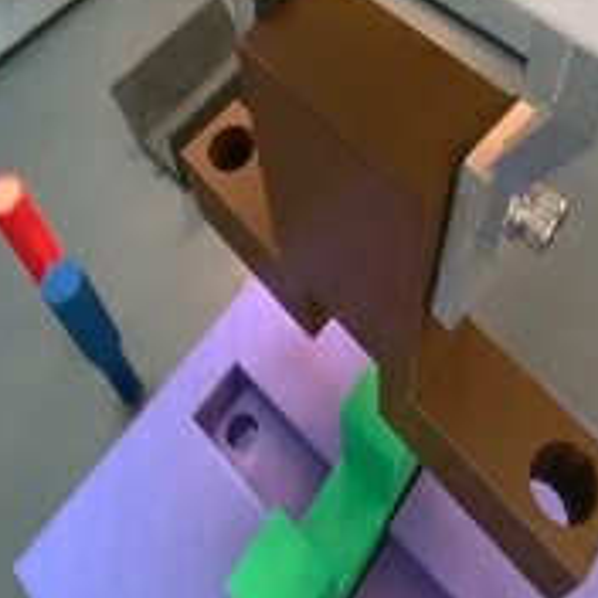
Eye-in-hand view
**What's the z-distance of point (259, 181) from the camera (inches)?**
About 8.8 inches.

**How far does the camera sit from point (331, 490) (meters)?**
About 0.258 meters.

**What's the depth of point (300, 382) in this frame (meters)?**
About 0.294 meters.

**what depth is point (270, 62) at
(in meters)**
About 0.138 meters.

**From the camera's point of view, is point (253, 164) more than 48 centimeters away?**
No.

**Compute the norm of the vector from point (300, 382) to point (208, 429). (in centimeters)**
About 5.8 centimeters.

